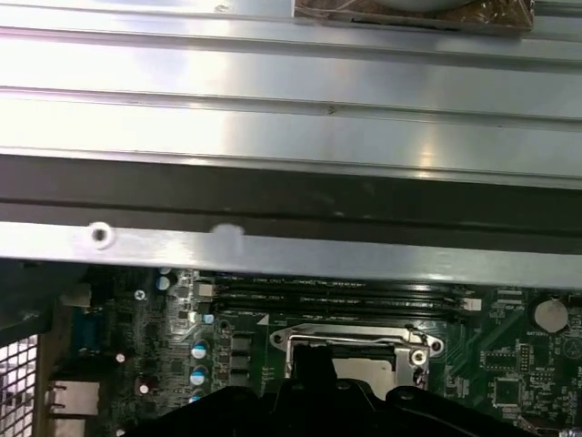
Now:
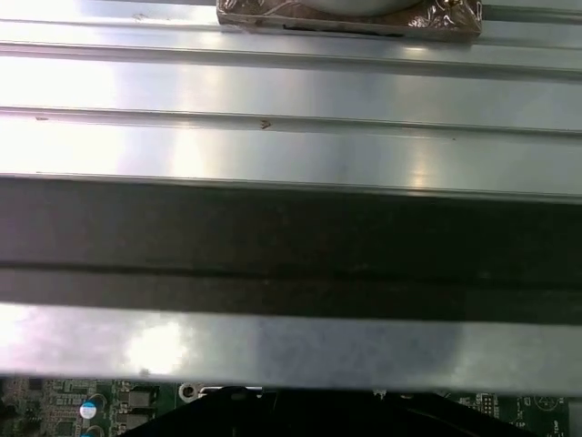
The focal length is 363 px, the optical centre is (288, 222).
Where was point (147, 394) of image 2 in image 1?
[245, 340]
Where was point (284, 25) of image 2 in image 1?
[352, 19]
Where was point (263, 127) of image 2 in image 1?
[330, 112]
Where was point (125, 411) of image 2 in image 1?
[226, 353]
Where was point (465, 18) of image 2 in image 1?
[518, 15]
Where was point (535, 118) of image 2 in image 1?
[574, 108]
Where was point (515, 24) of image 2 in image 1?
[562, 19]
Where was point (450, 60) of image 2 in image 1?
[501, 54]
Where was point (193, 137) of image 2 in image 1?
[269, 121]
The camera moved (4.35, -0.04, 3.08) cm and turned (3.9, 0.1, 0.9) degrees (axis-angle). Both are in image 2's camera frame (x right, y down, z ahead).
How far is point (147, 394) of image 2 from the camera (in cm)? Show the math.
Same point in image 1: (245, 340)
Lens distortion: small
Without the rotation = (245, 340) rotated by (-3.9, -0.1, -0.9) degrees = (245, 369)
Parallax in x = 245 - 147 = 98 px
Pixels from centre = 245 - 288 = -43 px
Depth = (focal length × move right - pixels from centre × move ahead) / parallax = (363 × 4.35 - (-43) × 3.08) / 98 = (1579.05 - (-132.44)) / 98 = 1711.49 / 98 = 17.5 cm
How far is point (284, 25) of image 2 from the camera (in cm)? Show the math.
Same point in image 1: (352, 19)
Lens distortion: small
Without the rotation = (352, 19) rotated by (-3.9, -0.1, -0.9) degrees = (346, 49)
Parallax in x = 346 - 284 = 62 px
Pixels from centre = 346 - 288 = 58 px
Depth = (focal length × move right - pixels from centre × move ahead) / parallax = (363 × 4.35 - 58 × 3.08) / 62 = (1579.05 - 178.64) / 62 = 1400.41 / 62 = 22.6 cm
